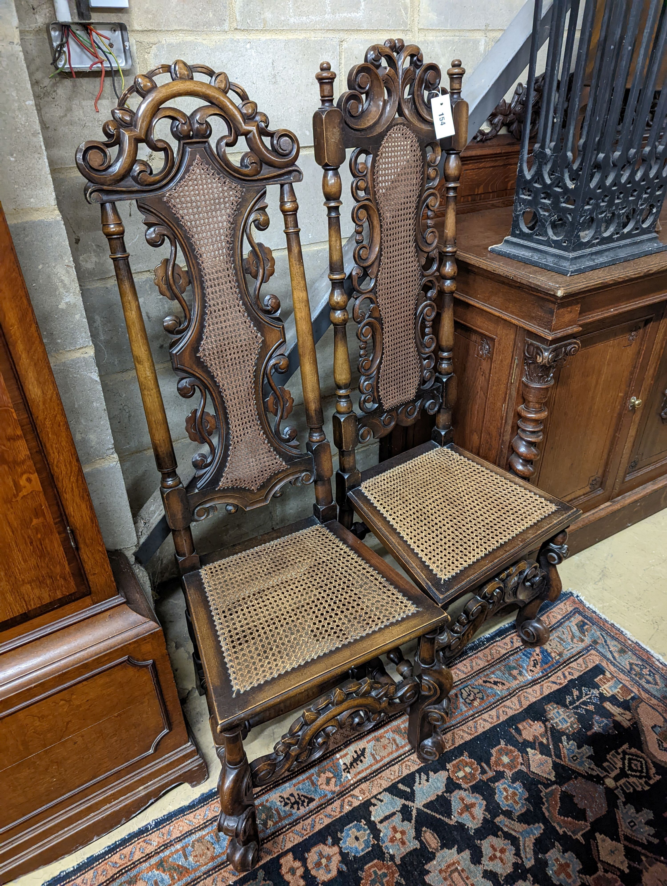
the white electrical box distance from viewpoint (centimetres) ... 119
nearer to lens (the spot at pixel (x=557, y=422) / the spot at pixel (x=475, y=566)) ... spot at pixel (x=475, y=566)
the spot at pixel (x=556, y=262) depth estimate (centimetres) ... 140
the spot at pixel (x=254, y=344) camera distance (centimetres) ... 127
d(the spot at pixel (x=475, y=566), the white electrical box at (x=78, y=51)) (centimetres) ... 110
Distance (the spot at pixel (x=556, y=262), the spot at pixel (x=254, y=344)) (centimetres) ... 61
